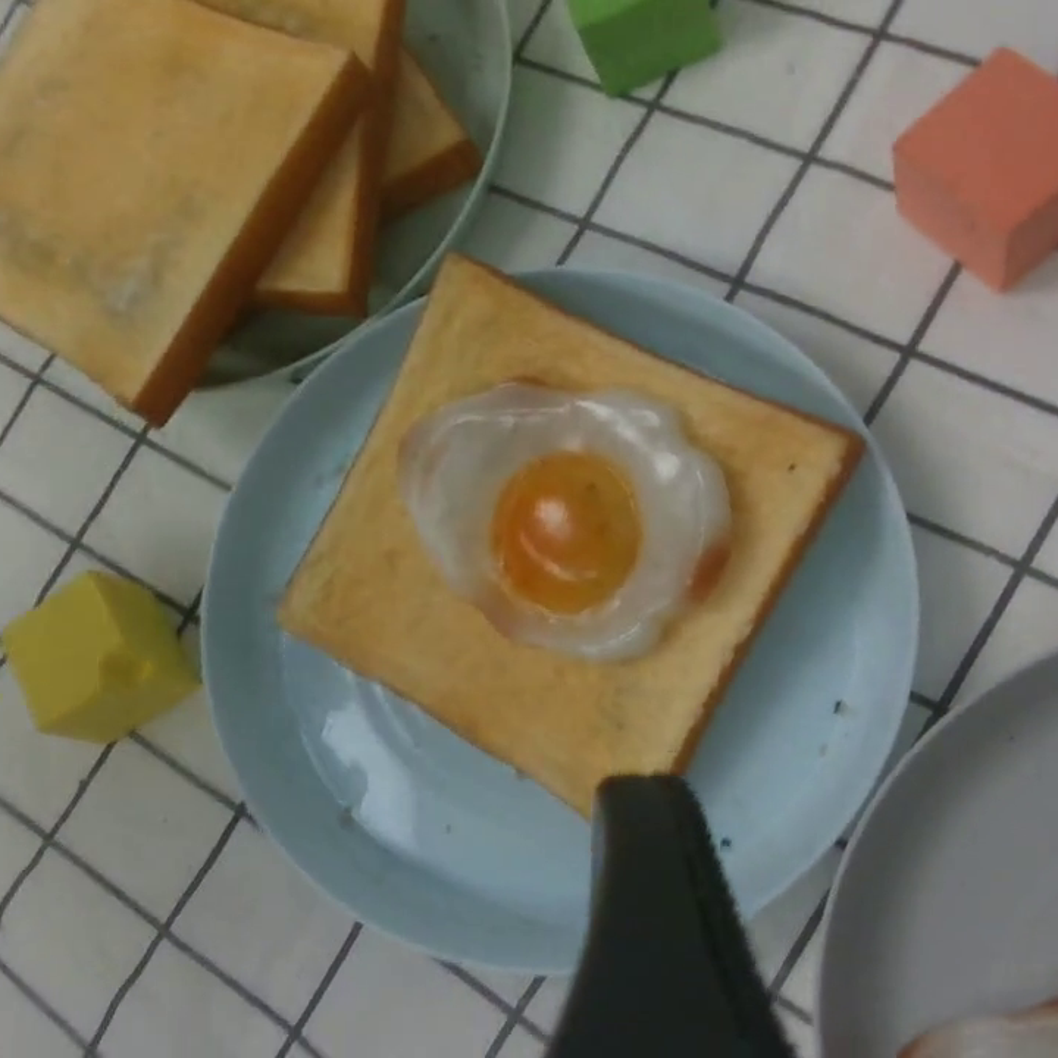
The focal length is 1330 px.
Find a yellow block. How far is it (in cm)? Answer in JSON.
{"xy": [91, 648], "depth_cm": 37.2}
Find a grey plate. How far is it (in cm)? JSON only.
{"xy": [992, 857], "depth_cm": 30.4}
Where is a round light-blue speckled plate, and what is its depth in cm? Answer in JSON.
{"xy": [437, 842], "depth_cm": 35.6}
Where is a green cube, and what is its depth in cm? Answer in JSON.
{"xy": [659, 49], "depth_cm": 37.8}
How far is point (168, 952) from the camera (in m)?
0.38
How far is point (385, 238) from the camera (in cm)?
40.6
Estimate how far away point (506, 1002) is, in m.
0.34
